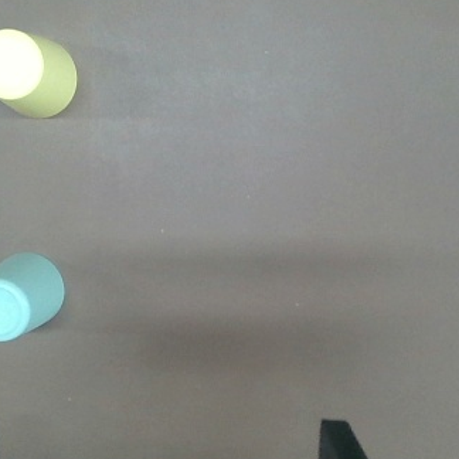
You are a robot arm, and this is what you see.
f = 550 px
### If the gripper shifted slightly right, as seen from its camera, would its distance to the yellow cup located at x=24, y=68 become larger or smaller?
larger

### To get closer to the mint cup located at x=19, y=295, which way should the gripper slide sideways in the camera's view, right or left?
left

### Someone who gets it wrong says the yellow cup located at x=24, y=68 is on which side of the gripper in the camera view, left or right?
right

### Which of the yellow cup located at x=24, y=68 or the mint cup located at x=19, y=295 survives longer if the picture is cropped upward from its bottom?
the yellow cup

